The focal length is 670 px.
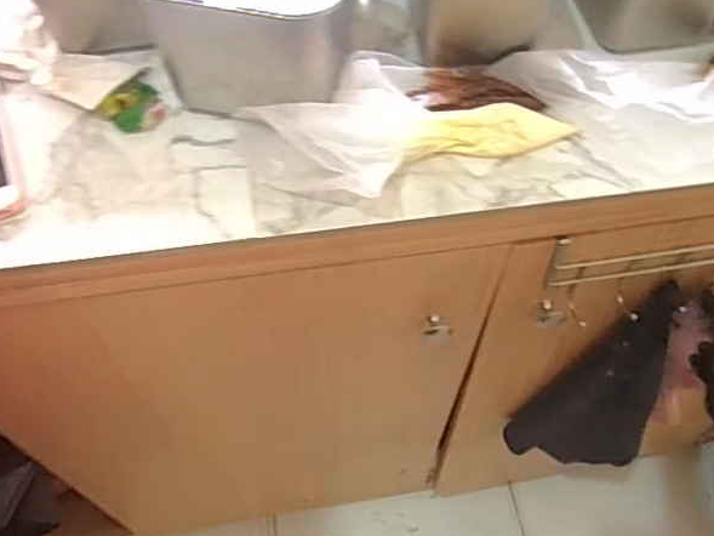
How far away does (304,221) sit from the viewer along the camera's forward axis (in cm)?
44.6

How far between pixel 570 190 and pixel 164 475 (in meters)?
0.58

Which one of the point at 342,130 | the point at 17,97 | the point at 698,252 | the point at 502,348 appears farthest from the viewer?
the point at 502,348

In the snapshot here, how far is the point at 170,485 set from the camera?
0.82 meters

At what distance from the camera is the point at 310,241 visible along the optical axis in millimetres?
454

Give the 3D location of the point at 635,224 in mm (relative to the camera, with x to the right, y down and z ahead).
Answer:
(216, -34, 510)

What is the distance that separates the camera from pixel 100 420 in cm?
67.0

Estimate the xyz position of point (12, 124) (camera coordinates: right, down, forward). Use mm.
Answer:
(-237, -100, 476)

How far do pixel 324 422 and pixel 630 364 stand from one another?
33.0cm

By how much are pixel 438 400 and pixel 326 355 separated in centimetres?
22.2

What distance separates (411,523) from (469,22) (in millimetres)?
846

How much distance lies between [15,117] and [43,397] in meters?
0.25

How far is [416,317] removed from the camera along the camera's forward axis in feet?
1.90

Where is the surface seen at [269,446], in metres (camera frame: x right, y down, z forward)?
(-0.097, 0.201, 0.774)

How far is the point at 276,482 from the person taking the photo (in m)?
0.86

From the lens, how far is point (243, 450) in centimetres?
77.1

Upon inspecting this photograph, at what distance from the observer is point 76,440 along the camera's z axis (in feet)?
2.33

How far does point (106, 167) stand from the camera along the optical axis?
1.529ft

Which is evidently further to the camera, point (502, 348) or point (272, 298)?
point (502, 348)

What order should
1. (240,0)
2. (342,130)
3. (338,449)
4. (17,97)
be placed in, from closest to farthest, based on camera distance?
(240,0), (342,130), (17,97), (338,449)

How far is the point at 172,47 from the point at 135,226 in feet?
0.40

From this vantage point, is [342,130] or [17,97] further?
[17,97]

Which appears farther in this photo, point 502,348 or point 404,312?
point 502,348
